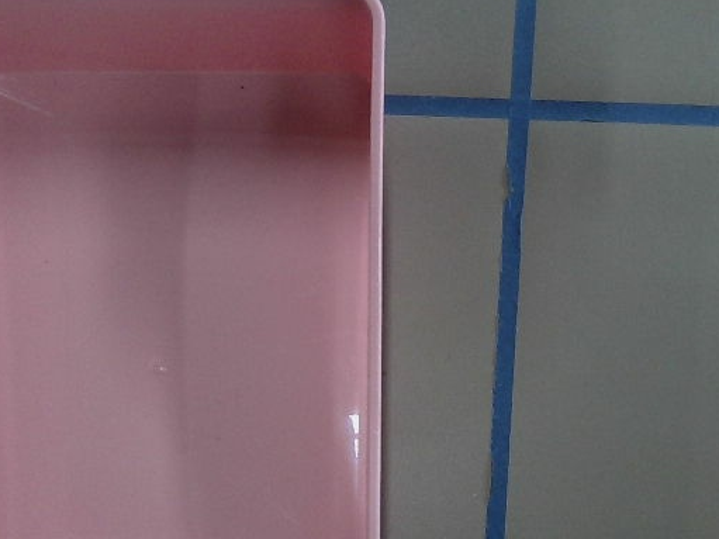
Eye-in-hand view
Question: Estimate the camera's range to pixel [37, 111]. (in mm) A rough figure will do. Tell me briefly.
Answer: About 346 millimeters from the camera.

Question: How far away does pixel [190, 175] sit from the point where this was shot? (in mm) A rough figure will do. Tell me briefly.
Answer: 342 millimeters.

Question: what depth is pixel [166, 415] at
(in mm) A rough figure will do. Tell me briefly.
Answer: 356 millimeters from the camera.

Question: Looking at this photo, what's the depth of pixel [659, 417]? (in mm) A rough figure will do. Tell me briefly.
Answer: Pixel [659, 417] sits about 335 millimeters away.

